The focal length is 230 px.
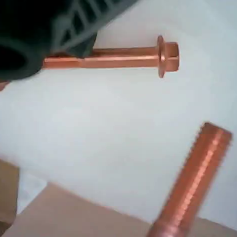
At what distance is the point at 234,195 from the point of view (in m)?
0.208

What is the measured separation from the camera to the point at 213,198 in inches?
8.28

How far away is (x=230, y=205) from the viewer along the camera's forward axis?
0.208m

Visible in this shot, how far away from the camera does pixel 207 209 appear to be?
0.212 metres

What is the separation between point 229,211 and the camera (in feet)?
0.686

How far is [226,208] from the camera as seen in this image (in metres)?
0.209

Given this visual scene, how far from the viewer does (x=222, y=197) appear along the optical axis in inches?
8.22

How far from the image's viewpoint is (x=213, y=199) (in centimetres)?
21.0
